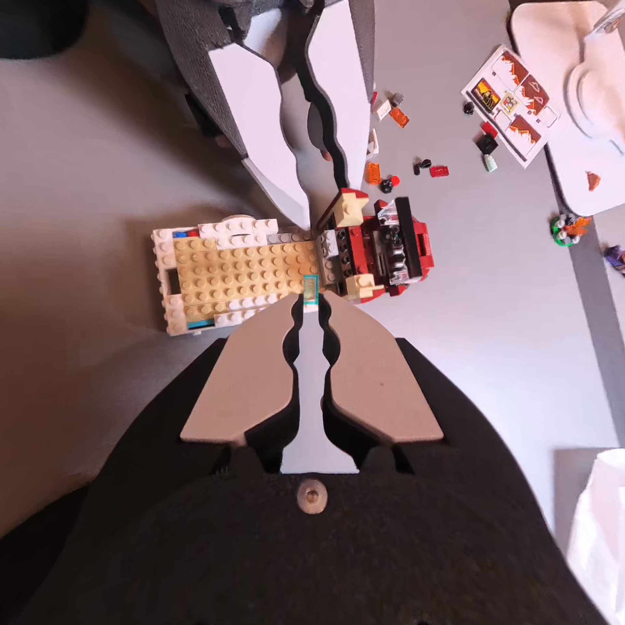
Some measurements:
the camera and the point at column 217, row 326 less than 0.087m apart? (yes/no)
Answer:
no
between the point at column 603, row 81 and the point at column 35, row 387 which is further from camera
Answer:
point at column 603, row 81
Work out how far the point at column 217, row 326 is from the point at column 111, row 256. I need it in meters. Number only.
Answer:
0.083
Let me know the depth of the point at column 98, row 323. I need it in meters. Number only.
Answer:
0.162
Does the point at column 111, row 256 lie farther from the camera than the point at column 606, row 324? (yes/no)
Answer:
no
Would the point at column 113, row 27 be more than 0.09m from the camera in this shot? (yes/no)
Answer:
yes
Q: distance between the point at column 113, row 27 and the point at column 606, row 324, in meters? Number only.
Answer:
0.501
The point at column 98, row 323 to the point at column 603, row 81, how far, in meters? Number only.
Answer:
0.526
